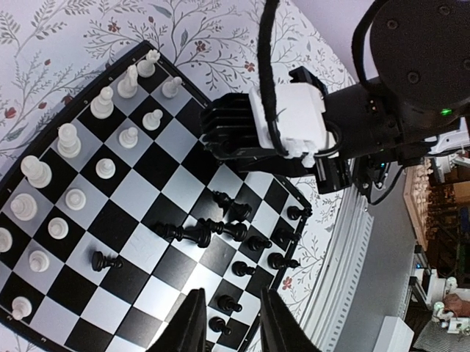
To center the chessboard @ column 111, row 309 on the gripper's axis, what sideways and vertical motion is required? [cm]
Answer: left 9.7 / down 8.2
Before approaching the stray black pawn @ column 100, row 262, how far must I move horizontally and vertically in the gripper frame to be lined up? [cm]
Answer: left 9.6 / down 3.7
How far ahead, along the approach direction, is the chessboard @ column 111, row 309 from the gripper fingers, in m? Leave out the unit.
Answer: 0.037
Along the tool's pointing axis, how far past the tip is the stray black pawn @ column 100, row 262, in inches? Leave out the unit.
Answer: 1.9
